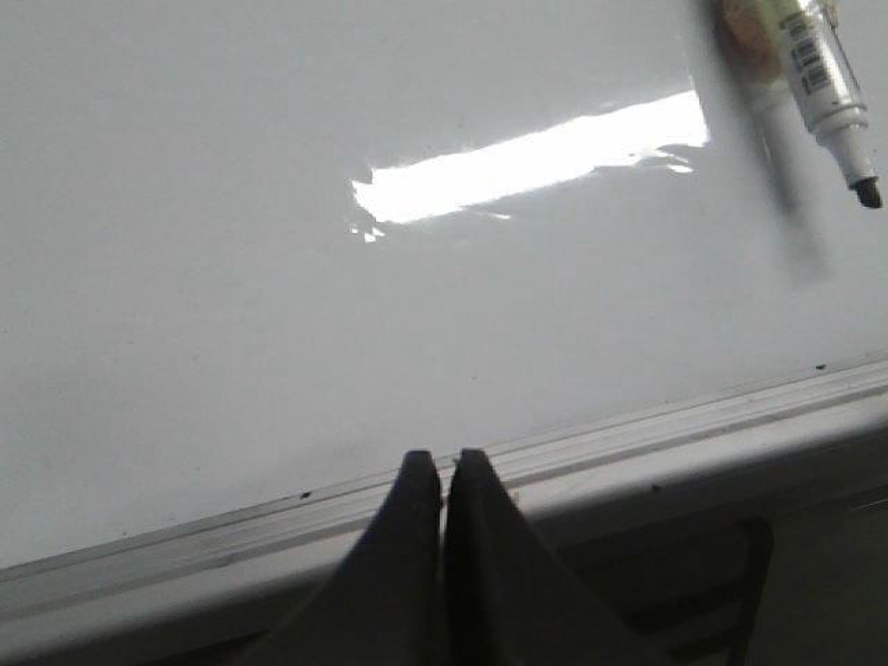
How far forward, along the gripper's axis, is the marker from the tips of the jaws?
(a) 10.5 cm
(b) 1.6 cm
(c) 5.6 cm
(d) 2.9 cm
a
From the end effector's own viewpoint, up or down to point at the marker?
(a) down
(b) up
b
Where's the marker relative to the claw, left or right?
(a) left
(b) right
b
